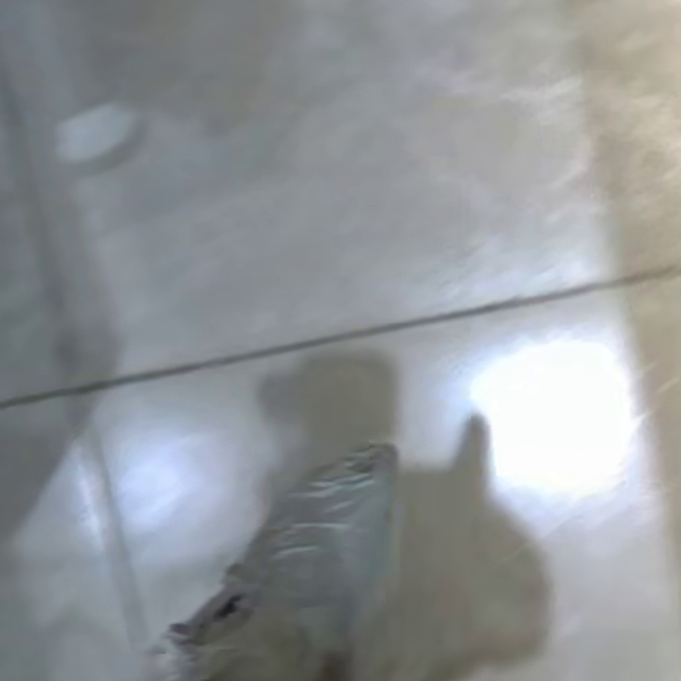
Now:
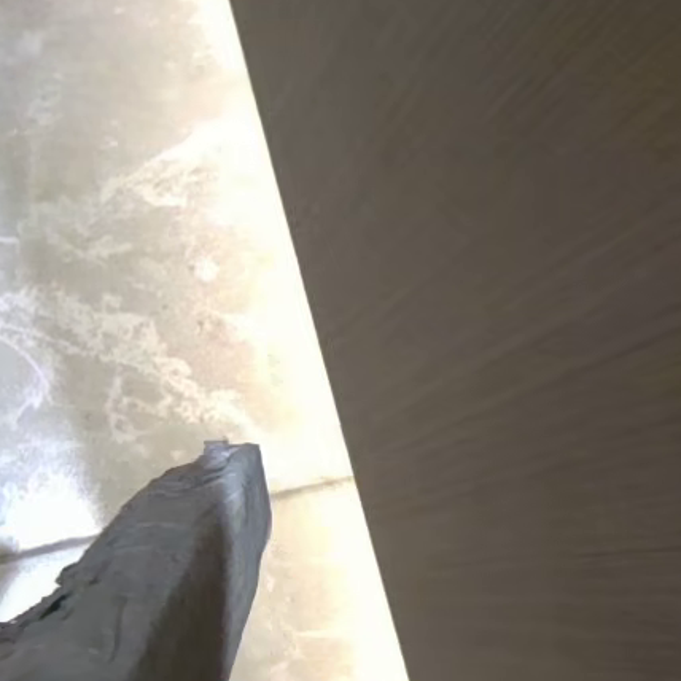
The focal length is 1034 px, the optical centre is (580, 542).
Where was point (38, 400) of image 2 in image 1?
[581, 168]
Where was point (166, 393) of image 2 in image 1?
[675, 164]
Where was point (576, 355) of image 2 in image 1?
out of view
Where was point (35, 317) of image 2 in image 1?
[581, 100]
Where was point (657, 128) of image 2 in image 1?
out of view
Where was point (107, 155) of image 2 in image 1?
out of view
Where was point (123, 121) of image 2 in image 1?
out of view
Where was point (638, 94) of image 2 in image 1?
out of view
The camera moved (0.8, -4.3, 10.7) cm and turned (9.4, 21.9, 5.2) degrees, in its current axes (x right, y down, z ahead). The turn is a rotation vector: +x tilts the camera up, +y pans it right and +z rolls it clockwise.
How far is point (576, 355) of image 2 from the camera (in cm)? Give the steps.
Same point in image 1: out of view, so can't triangulate
Depth: about 20.0 cm
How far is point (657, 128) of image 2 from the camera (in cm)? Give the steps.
Same point in image 1: out of view, so can't triangulate
Depth: about 16.3 cm
